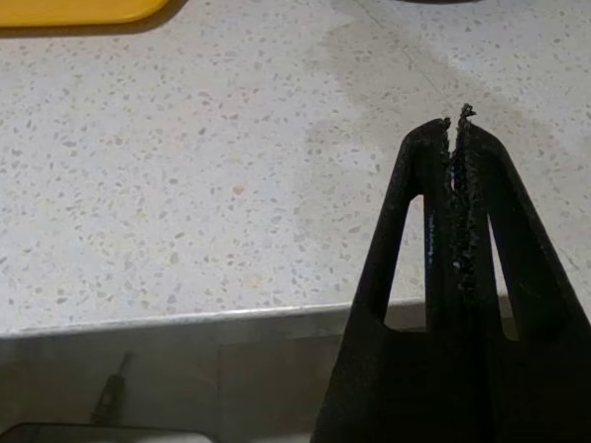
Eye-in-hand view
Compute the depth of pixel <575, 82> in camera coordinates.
Roughly 329mm from the viewpoint.
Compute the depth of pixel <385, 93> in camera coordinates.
Roughly 334mm from the viewpoint.
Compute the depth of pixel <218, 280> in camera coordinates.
Roughly 296mm from the viewpoint.
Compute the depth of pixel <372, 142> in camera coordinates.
Roughly 321mm from the viewpoint.
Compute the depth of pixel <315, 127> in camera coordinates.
Roughly 328mm from the viewpoint.
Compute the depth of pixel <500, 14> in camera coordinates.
Roughly 352mm from the viewpoint.
